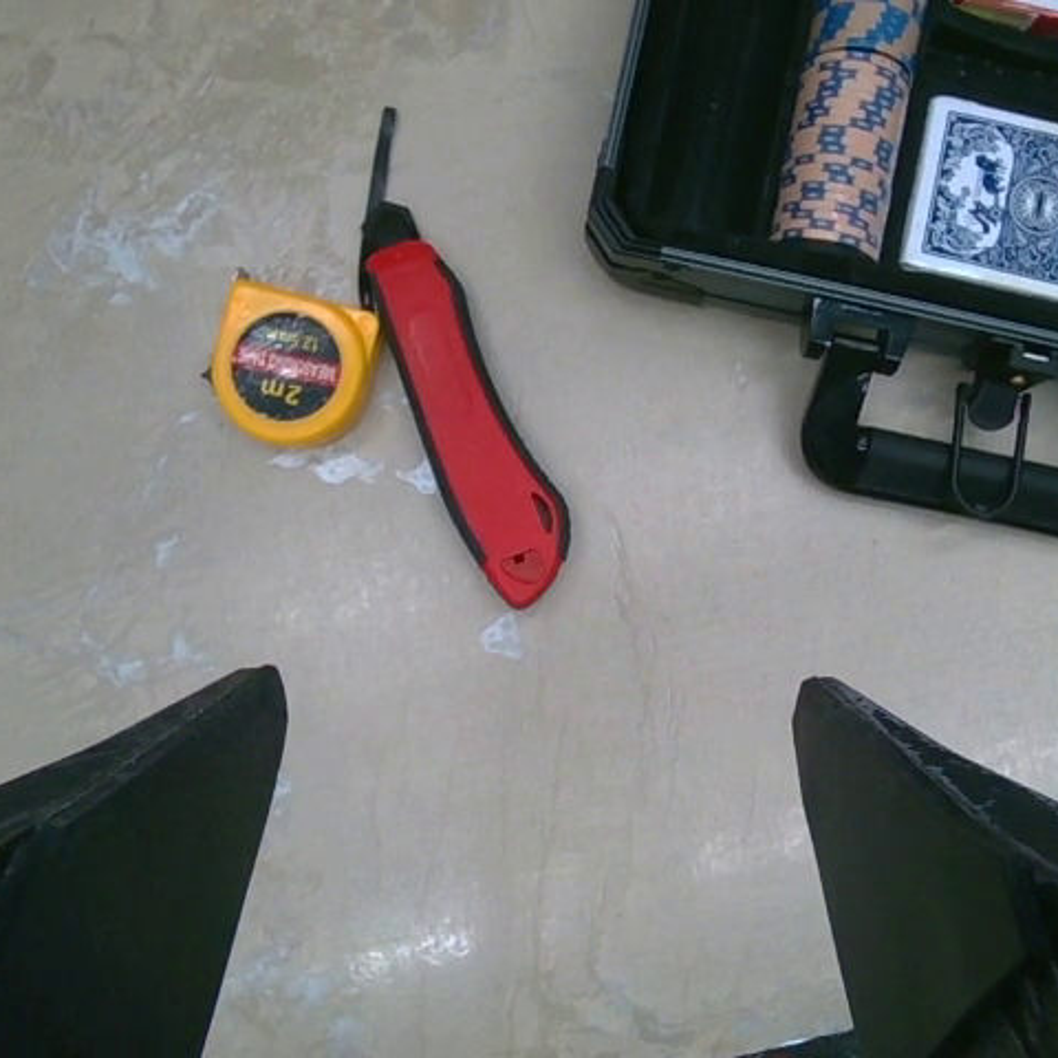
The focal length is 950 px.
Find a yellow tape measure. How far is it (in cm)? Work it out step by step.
Pixel: (296, 342)
Edge pixels: (216, 346), (369, 393)
Size in pixels = sqrt((369 - 216)**2 + (393 - 346)**2) = 160 px
Physical size ~ 5.8 cm
Depth = focal length * physical size / size in pixels = 950 * 5.8 / 160 = 34.4 cm
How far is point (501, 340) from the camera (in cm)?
37.0
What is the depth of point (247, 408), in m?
0.35
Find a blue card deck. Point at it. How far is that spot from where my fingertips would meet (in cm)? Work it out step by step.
Where the fingertips would meet: pixel (538, 690), depth ~ 14.8 cm
Blue card deck: pixel (1037, 199), depth ~ 34.9 cm
Ahead = object depth - fingertip depth = 34.9 - 14.8 = 20.1 cm
Right of the fingertips ~ 17.4 cm
Down from the fingertips ~ -14.8 cm
Distance = sqrt(ahead**2 + right**2 + down**2) = sqrt(20.1**2 + 17.4**2 + (-14.8)**2) = 30.4 cm
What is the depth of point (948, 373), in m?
0.37
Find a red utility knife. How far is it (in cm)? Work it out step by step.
Pixel: (505, 501)
Edge pixels: (370, 192), (543, 593)
Size in pixels = sqrt((543 - 370)**2 + (593 - 192)**2) = 437 px
Physical size ~ 16.9 cm
Depth = focal length * physical size / size in pixels = 950 * 16.9 / 437 = 36.7 cm
